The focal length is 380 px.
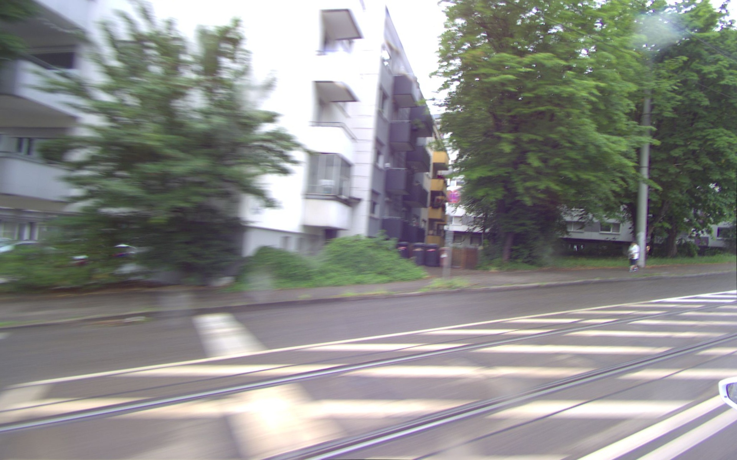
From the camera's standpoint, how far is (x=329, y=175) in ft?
57.5

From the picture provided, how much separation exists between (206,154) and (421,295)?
6.57 meters

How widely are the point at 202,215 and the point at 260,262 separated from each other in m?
2.13

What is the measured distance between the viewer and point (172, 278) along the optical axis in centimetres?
1207

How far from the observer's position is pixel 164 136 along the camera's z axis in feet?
28.1

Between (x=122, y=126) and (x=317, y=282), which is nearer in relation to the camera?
(x=122, y=126)

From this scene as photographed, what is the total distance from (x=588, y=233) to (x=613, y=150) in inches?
1533

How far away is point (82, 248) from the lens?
9283 millimetres

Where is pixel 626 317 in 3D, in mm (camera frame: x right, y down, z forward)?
(5086, 1622, 7541)

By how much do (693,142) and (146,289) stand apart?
26624 mm

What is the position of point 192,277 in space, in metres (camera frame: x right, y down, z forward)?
(-4.81, 1.16, 10.16)

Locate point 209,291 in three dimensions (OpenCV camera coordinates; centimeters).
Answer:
(-423, 148, 986)

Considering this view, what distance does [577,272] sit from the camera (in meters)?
16.3

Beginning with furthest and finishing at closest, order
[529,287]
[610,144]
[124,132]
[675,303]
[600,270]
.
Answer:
[600,270], [610,144], [529,287], [675,303], [124,132]

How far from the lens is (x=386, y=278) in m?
12.6

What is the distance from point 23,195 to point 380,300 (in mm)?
12244

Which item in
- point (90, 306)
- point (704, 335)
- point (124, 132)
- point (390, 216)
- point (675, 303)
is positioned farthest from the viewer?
point (390, 216)

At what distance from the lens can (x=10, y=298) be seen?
8.39 meters

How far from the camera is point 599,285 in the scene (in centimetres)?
1274

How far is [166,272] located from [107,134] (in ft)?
17.6

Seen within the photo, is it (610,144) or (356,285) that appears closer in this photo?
(356,285)

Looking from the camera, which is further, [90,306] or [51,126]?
[51,126]

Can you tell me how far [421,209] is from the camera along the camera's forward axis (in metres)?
35.5
